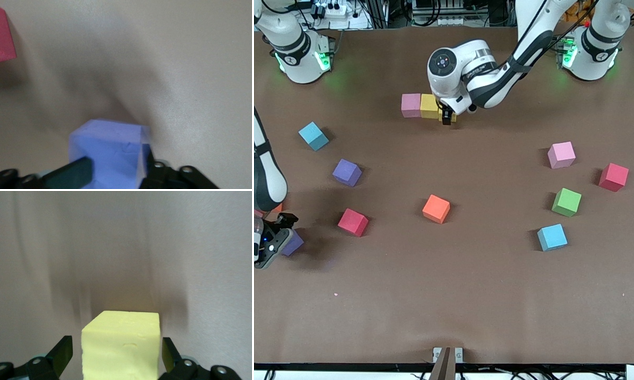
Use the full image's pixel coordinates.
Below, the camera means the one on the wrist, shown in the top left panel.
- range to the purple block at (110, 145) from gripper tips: 4.7 centimeters
